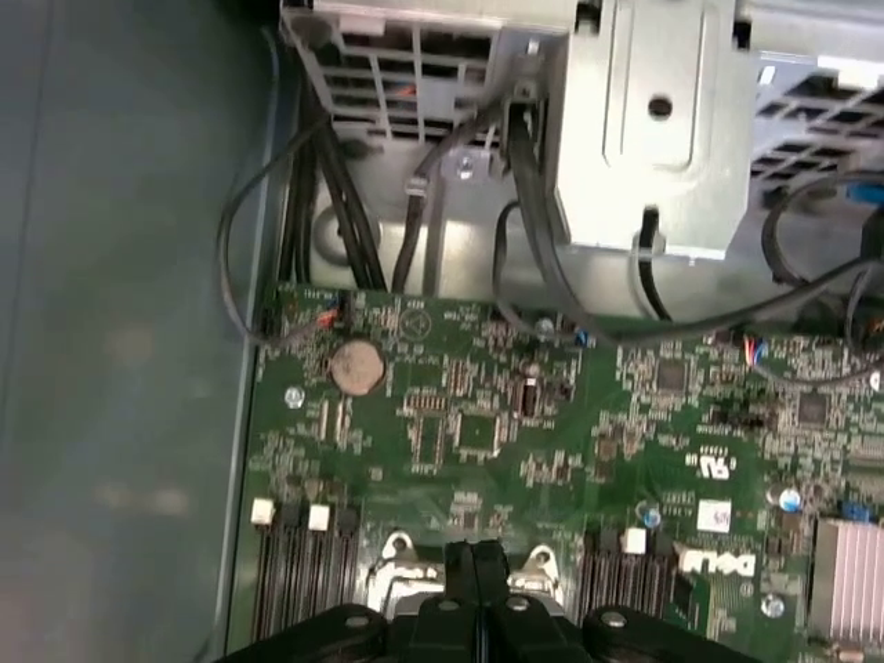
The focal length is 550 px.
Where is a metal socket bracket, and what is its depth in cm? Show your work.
Pixel: (652, 104)
Edges: (550, 121), (751, 130)
Size in the image = sqrt((751 - 550)**2 + (130 - 121)**2) = 201 px
Real size ~ 5.0 cm
Distance from the camera = focal length * real size / size in the image = 550 * 5.0 / 201 = 13.7 cm
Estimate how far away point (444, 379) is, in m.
0.21
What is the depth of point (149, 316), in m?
0.14
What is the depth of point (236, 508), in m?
0.21
